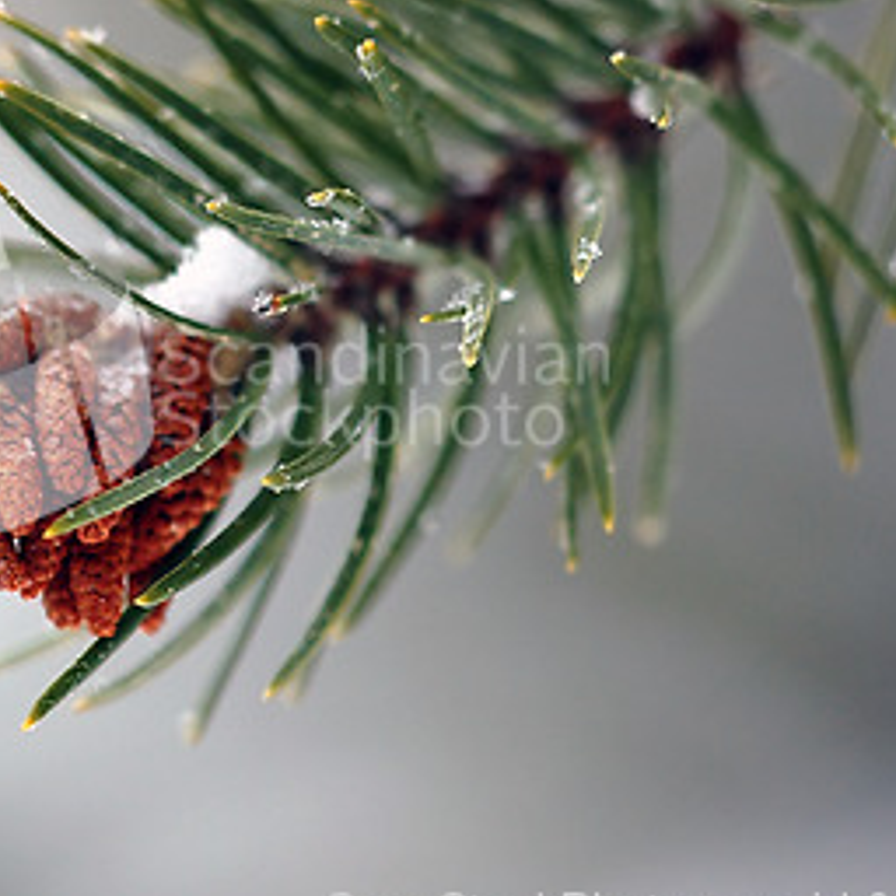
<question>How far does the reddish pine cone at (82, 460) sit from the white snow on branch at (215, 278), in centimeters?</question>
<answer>As the crow flies, the white snow on branch at (215, 278) to the reddish pine cone at (82, 460) is 2.3 cm.</answer>
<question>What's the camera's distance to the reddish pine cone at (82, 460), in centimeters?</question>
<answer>The z-distance from the camera to the reddish pine cone at (82, 460) is 15.0 cm.</answer>
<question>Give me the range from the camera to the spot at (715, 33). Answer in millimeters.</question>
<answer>Measured from the camera, the spot at (715, 33) is 190 mm away.</answer>
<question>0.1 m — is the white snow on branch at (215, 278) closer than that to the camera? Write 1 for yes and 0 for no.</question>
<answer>0</answer>
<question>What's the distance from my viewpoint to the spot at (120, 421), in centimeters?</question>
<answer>In this image, the depth of the spot at (120, 421) is roughly 15.3 cm.</answer>
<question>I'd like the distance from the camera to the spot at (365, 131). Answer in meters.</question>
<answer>The spot at (365, 131) has a depth from the camera of 0.179 m.</answer>
